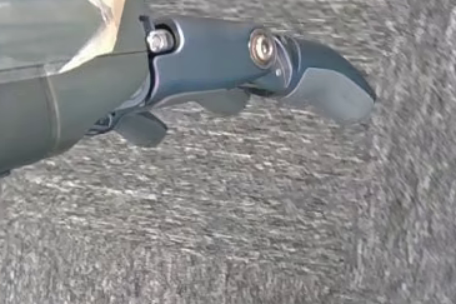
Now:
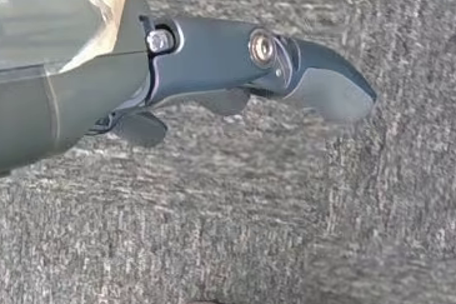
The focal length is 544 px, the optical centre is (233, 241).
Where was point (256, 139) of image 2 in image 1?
[286, 187]
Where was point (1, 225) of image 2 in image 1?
[30, 259]
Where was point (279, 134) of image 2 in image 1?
[308, 183]
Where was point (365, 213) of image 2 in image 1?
[394, 266]
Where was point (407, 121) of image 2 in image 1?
[440, 176]
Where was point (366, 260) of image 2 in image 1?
out of view
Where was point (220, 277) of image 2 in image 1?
out of view
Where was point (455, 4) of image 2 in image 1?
out of view
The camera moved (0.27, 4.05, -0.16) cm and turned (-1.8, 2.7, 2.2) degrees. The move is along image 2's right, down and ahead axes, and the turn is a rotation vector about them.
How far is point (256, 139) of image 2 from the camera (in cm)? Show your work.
Same point in image 1: (286, 187)
Lens distortion: small
Corrected for the turn = (286, 187) rotated by (1.8, -2.7, -2.2) degrees = (258, 168)
Shift in y = 168 − 139 = 29 px
Pixels from centre = 168 − 241 = -73 px
Depth = (focal length × move down − pixels from centre × move ahead) ÷ shift = (544 × 4.05 − (-73) × (-0.16)) ÷ 29 = (2203.2 − 11.68) ÷ 29 = 2191.52 ÷ 29 = 75.6 cm
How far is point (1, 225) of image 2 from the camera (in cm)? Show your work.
Same point in image 1: (30, 259)
Lens distortion: small
Corrected for the turn = (30, 259) rotated by (1.8, -2.7, -2.2) degrees = (1, 251)
Shift in y = 251 − 225 = 26 px
Pixels from centre = 251 − 241 = 10 px
Depth = (focal length × move down − pixels from centre × move ahead) ÷ shift = (544 × 4.05 − 10 × (-0.16)) ÷ 26 = (2203.2 − (-1.6)) ÷ 26 = 2204.8 ÷ 26 = 84.8 cm
